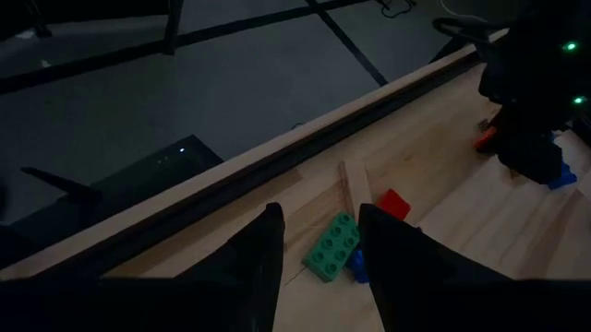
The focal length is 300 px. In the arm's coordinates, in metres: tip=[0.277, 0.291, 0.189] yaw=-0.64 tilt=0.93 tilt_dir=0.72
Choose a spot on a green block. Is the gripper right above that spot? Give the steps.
Green block: pixel (325, 261)
Where the gripper would land: (253, 297)
Gap right in the picture ≈ 0.062 m
Gap up in the picture ≈ 0.031 m
Picture right, in the arm's axes = (cos(yaw), sin(yaw)) = (cos(-0.64), sin(-0.64)) = (0.802, -0.597)
Picture up, in the arm's axes = (-sin(yaw), cos(yaw)) = (0.597, 0.802)
Move = gap right × picture right + gap up × picture up = 0.062 × (0.802, -0.597) + 0.031 × (0.597, 0.802) = (0.068, -0.012) m
Goal = tip + move = (0.277, 0.291) + (0.068, -0.012) = (0.345, 0.279) m
Length of the move = √(0.068² + (-0.012)²) = 0.069 m
Lined up (within 0.02 m)? 0.069 ≥ 0.02, so no
